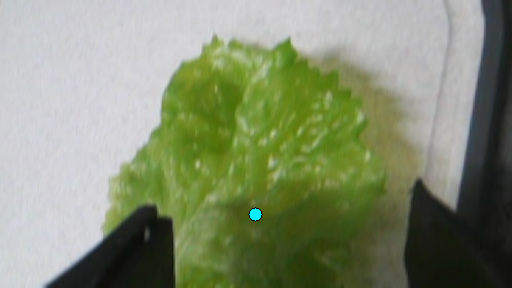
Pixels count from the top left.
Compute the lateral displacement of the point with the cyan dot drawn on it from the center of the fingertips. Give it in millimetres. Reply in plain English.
Maybe 9 millimetres to the left.

